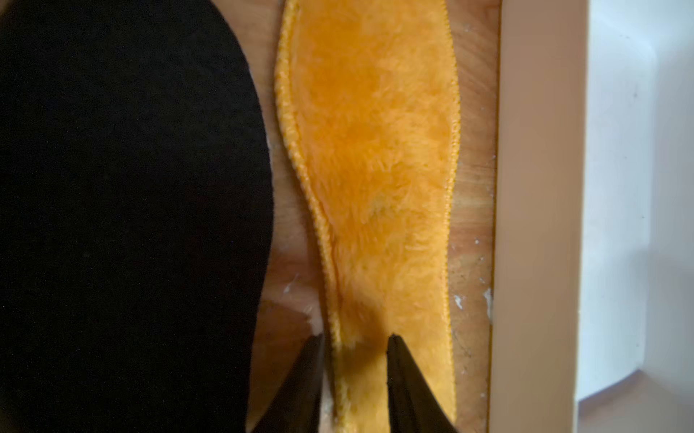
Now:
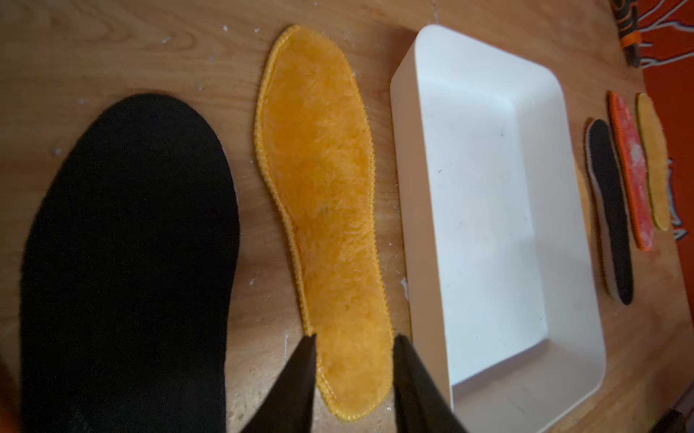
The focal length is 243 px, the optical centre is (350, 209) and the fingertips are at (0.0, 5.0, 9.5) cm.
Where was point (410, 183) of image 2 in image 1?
[528, 156]
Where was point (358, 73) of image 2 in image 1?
out of view
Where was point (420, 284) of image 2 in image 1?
[515, 297]
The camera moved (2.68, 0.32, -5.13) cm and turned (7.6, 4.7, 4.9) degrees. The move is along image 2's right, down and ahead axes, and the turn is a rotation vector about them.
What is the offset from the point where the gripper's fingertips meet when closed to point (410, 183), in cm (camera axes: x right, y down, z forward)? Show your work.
In image 1: (528, 156)
Lens distortion: small
Without the rotation = (528, 156) rotated by (-7.6, -4.7, -4.9) degrees = (492, 178)
Disparity in x = 492 − 410 = 82 px
Pixels from centre = 492 − 350 = 142 px
Depth = (focal length × move right − pixels from centre × move ahead) / disparity = (243 × 2.68 − 142 × (-5.13)) / 82 = (651.24 − (-728.46)) / 82 = 1379.7 / 82 = 16.8 cm
Right of the camera = (x − centre x) × depth / focal length = (410 − 350) × 16.8 / 243 = 4.1 cm
Down from the camera = (y − centre y) × depth / focal length = (183 − 209) × 16.8 / 243 = -1.8 cm
From the fingertips = (right, down, depth) − fingertips = (4.1, -1.8, 16.8) − (0.0, 5.0, 9.5) = (4.1, -6.8, 7.3) cm
Would the fingertips close on that exact spot? no
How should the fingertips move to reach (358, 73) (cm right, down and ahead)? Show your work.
In image 1: out of view, so can't triangulate
Depth ≈ 18.4 cm
Right of the camera ≈ 0.6 cm
Down from the camera ≈ -9.6 cm
From the fingertips = (right, down, depth) − fingertips = (0.6, -9.6, 18.4) − (0.0, 5.0, 9.5) = (0.6, -14.6, 8.9) cm
Would the fingertips close on that exact spot? no
